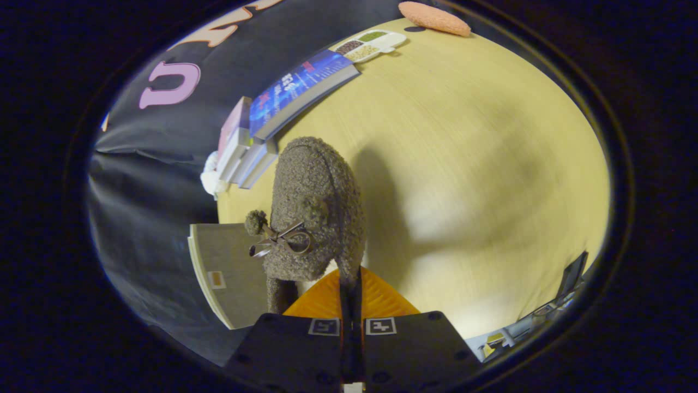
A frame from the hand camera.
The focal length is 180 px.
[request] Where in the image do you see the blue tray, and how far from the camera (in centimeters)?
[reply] I don't see a blue tray.
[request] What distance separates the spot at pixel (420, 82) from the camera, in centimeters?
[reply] Approximately 19.6cm.
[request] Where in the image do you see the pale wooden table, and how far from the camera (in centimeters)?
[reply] (463, 164), 17.1cm
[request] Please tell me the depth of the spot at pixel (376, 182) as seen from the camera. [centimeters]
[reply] That's 23.0cm.
